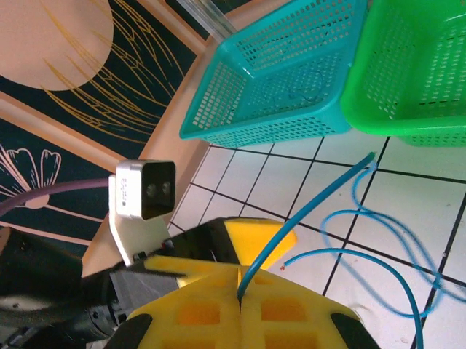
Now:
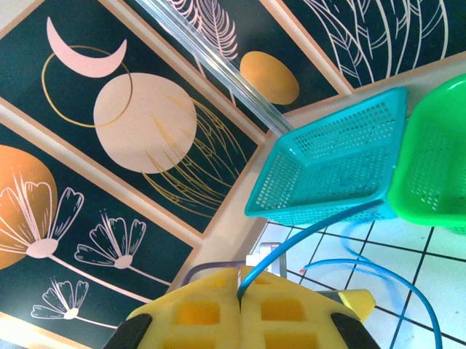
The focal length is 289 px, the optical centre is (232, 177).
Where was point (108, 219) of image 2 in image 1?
[6, 151]
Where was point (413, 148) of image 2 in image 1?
[375, 41]
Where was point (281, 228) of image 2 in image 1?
[224, 152]
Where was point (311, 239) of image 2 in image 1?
[255, 161]
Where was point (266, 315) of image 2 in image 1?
on the gripper
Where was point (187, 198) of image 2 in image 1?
[111, 122]
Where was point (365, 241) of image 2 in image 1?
[313, 160]
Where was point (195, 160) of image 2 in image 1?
[116, 73]
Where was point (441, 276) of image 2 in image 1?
[392, 194]
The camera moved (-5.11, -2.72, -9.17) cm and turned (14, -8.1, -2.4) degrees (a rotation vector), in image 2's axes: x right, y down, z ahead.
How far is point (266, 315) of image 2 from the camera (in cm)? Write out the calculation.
In image 1: it moves with the camera, so can't triangulate
Depth: about 7.0 cm
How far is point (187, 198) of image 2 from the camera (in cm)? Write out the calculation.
In image 1: (111, 122)
Lens distortion: small
Without the rotation = (111, 122) rotated by (-14, 8.1, 2.4) degrees = (159, 190)
Disparity in x = 159 - 187 = -28 px
Pixels from centre = 159 - 232 = -73 px
Depth = (focal length * move right - pixels from centre * move ahead) / disparity = (289 * (-5.11) - (-73) * (-9.17)) / (-28) = (-1476.79 - 669.41) / (-28) = -2146.2 / (-28) = 76.6 cm
